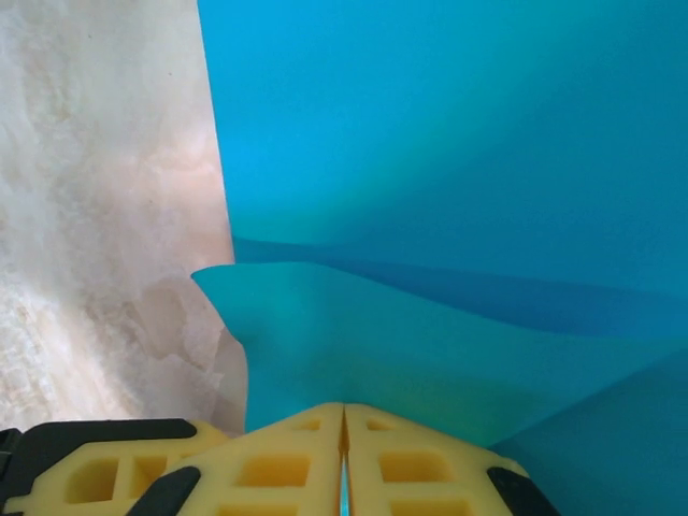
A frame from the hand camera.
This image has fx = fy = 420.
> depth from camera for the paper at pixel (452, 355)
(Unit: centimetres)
The camera is 7.4 cm from the paper at pixel (452, 355).
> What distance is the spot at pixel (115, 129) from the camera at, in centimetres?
It's 12.1 cm away.
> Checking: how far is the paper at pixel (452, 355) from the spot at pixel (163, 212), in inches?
That's roughly 3.4 in.
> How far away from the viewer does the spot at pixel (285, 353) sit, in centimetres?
Depth: 10.0 cm.
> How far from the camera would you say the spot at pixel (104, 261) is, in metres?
Around 0.148 m.
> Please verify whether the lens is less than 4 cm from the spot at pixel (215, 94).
No
